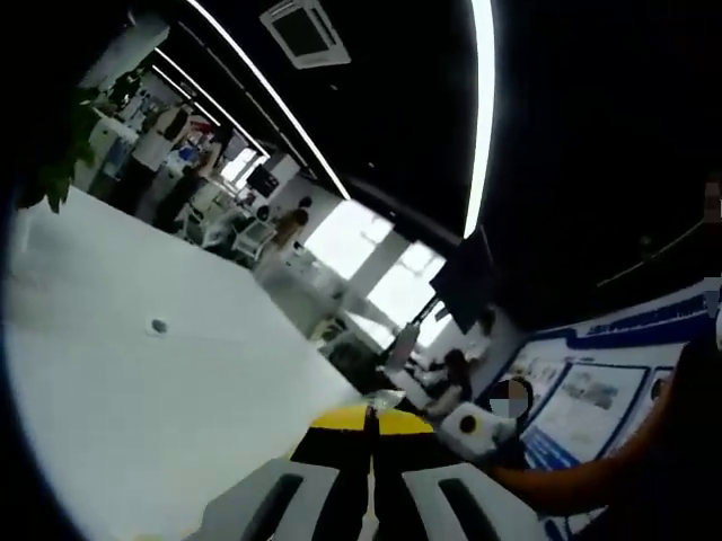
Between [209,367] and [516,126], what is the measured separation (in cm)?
227.1

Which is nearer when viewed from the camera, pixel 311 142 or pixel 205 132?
pixel 311 142

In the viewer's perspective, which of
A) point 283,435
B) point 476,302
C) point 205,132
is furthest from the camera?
point 205,132

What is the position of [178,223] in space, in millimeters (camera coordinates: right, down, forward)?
(-2123, -763, 1887)

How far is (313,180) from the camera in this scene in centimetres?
582.9

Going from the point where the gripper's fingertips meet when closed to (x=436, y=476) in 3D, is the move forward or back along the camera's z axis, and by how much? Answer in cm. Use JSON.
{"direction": "back", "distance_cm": 7.6}

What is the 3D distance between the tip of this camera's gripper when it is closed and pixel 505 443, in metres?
0.235

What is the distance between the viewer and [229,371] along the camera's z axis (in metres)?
0.456

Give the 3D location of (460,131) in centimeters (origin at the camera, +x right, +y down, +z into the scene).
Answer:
(84.8, -156.9, 180.9)

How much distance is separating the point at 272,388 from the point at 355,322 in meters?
1.823

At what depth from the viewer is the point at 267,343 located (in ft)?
2.341

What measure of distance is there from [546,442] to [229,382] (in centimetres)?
216.7

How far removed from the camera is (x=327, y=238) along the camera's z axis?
538.6 cm

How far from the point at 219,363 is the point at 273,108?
16.521 feet

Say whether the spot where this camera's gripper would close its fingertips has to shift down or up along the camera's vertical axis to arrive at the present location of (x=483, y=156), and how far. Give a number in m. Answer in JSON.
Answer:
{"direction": "up", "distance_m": 1.130}

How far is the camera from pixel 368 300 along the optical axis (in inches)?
192.28

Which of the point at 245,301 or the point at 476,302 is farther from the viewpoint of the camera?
the point at 476,302

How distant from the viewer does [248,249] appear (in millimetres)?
2847

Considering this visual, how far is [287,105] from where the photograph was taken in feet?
8.985

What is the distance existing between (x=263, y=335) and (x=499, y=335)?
4.225m

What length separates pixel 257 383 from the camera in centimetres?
50.1

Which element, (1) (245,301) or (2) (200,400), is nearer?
(2) (200,400)

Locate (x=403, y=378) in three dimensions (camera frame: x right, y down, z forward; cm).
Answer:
(14.7, 41.3, 111.0)

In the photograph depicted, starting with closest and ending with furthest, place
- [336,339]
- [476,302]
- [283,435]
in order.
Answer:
[283,435] → [476,302] → [336,339]

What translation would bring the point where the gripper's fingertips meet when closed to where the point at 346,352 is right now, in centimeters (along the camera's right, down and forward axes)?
(-26.0, 54.1, 222.8)

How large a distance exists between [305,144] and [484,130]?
14.649ft

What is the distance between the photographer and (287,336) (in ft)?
2.875
